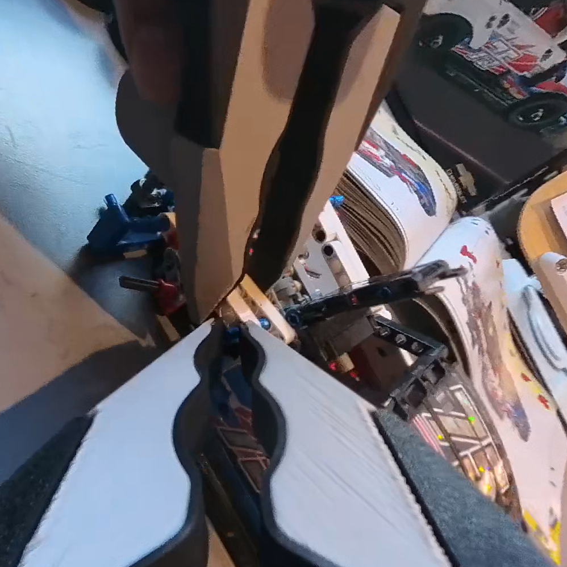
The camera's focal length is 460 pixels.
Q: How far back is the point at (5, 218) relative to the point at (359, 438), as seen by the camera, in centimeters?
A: ~7.4 centimeters
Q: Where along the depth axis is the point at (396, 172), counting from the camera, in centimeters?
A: ~39.8 centimeters
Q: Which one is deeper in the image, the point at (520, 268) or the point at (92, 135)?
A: The point at (520, 268)
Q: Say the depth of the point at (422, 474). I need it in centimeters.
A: ~8.0 centimeters
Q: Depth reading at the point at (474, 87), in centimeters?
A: ~60.1 centimeters
